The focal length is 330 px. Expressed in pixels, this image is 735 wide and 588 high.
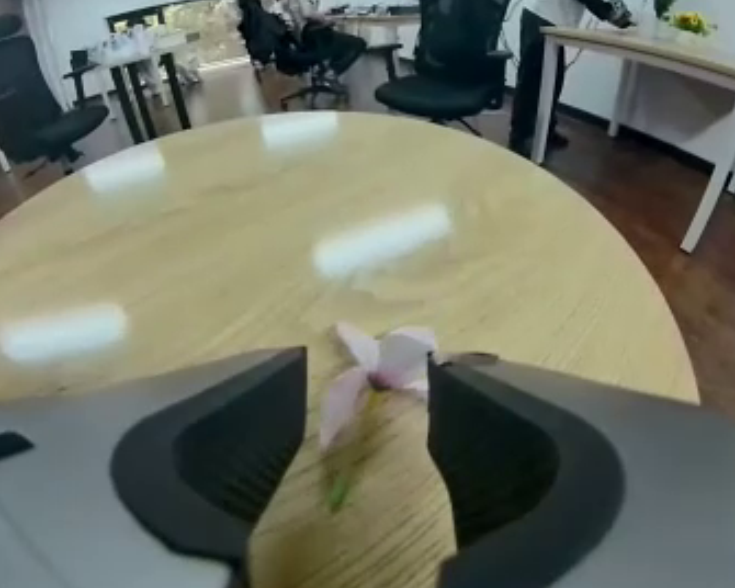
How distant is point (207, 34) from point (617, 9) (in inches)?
208.46

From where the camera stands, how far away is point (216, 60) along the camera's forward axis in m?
4.05

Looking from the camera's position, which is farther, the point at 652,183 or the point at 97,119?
the point at 652,183

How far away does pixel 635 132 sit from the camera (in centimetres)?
167.2

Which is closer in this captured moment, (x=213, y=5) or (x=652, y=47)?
(x=652, y=47)

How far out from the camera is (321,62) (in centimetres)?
216.6

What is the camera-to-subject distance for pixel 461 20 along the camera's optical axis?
115.4 centimetres

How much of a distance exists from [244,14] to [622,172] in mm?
2682

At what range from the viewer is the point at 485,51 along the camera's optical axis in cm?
119.4

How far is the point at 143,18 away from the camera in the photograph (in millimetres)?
3137

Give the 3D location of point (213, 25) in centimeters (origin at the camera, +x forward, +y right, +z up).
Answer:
(362.3, -241.9, 390.0)

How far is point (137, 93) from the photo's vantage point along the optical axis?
1.84 metres

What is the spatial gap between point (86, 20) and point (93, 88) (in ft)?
3.41

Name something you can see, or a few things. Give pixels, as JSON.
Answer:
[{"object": "flower", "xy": [369, 369]}]

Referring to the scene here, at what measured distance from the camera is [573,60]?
1740 mm

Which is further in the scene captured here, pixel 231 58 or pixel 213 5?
pixel 231 58

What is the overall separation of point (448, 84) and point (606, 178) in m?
1.01

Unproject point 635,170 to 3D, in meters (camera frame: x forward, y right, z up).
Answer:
(1.504, 1.552, 0.605)
